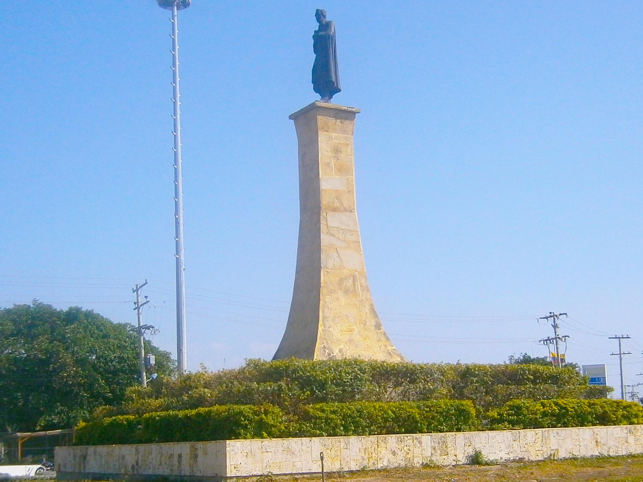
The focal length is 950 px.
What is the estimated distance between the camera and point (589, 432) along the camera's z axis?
62.7 feet

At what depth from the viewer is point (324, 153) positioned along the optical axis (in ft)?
76.2

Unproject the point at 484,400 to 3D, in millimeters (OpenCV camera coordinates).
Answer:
(3371, 3325, 19395)

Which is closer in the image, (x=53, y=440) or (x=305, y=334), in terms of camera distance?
(x=305, y=334)

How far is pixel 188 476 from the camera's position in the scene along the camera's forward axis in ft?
53.9

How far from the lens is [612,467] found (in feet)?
54.0

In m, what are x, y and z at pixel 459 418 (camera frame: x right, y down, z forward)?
(2.66, 3.41, 17.98)

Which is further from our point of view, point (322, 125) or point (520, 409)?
point (322, 125)

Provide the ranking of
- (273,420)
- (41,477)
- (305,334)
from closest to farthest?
1. (273,420)
2. (305,334)
3. (41,477)

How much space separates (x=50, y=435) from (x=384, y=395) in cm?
2698

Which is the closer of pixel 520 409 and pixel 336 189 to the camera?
pixel 520 409

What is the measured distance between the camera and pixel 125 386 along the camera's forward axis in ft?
146

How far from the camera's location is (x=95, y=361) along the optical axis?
4408 cm

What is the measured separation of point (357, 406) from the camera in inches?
672

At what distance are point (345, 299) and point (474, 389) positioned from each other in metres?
4.24

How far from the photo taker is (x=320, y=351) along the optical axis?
21007 mm

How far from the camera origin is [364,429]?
668 inches

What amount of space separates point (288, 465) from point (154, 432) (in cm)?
387

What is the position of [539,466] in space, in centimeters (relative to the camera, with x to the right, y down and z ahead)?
(395, 410, 1688)

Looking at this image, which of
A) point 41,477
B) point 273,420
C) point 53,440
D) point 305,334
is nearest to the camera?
point 273,420

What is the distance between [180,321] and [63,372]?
1727 cm

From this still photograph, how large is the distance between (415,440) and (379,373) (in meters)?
2.08

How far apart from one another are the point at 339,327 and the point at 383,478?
7019 mm
